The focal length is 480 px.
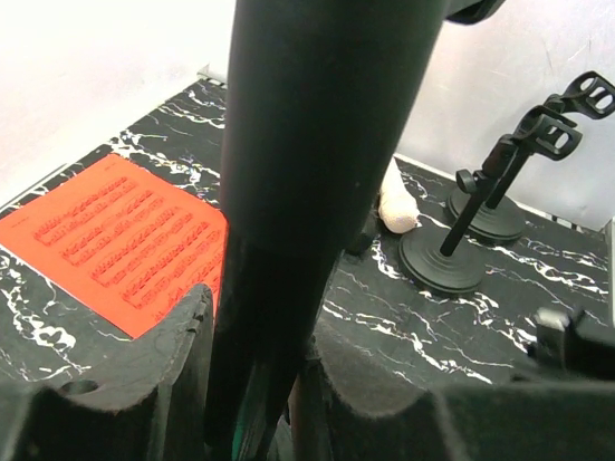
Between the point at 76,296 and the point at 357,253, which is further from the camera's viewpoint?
the point at 357,253

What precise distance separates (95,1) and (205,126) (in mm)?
237

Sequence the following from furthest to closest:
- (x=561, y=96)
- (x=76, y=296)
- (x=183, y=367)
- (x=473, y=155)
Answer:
(x=473, y=155)
(x=561, y=96)
(x=76, y=296)
(x=183, y=367)

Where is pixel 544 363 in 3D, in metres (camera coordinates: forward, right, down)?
(0.182, 0.084, 0.048)

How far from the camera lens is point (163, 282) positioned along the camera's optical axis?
1.725 feet

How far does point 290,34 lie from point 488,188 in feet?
1.833

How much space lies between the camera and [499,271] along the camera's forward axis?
0.655m

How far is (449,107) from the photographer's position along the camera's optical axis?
769 mm

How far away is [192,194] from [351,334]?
0.280 m

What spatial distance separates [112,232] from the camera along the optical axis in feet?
1.845

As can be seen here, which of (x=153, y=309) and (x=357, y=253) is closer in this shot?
(x=153, y=309)

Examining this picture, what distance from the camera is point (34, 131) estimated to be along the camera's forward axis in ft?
1.903

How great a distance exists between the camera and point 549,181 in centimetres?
78.5

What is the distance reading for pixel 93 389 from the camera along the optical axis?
0.222ft

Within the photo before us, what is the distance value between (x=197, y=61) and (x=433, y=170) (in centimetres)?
45.9

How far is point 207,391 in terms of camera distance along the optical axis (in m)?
0.114

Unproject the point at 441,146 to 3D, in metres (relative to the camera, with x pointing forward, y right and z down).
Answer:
(0.807, 0.213, -0.134)

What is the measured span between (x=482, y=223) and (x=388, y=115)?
669mm

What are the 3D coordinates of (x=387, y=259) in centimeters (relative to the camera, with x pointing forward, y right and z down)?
(62.8, 10.0, 3.7)

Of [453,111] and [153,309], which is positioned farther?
[453,111]

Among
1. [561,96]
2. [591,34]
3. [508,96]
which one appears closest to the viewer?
[561,96]

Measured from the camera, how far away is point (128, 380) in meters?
0.074

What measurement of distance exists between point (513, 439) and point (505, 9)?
2.424 feet
